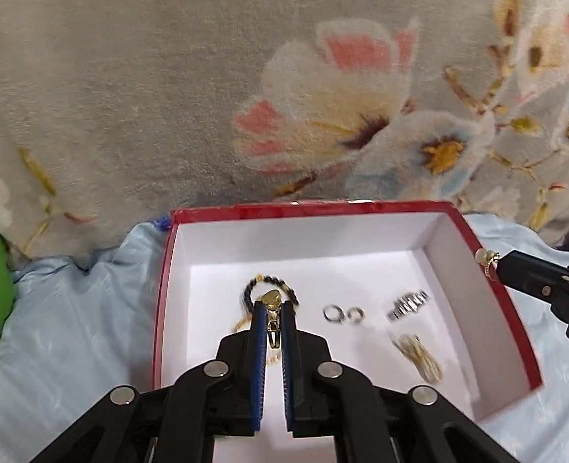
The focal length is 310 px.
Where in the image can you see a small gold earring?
(272, 300)

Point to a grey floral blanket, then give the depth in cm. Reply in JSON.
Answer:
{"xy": [273, 81], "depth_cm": 24.9}

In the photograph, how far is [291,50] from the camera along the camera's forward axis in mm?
227

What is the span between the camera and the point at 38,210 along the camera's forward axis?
27.9 cm

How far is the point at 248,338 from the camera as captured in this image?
0.094m

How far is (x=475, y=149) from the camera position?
1.167 ft

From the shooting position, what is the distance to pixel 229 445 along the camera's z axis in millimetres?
223

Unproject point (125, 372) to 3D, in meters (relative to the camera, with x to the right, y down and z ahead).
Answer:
(-0.156, 0.141, 0.251)

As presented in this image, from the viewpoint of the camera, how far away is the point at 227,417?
0.207ft

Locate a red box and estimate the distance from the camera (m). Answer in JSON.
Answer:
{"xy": [517, 330], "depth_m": 0.230}

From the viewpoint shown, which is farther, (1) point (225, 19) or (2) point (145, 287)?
(2) point (145, 287)

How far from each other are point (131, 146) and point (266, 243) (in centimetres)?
18.2

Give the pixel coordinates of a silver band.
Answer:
(407, 304)

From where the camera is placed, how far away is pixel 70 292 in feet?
0.975

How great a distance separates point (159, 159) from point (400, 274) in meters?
0.318

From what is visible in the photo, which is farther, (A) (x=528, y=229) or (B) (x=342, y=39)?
(A) (x=528, y=229)

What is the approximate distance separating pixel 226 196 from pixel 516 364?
374mm

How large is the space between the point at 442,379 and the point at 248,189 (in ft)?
1.013

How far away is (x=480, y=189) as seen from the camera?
43.1 centimetres

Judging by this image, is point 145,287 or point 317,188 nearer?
point 145,287

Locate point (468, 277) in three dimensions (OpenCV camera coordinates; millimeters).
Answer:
(218, 55, 313)
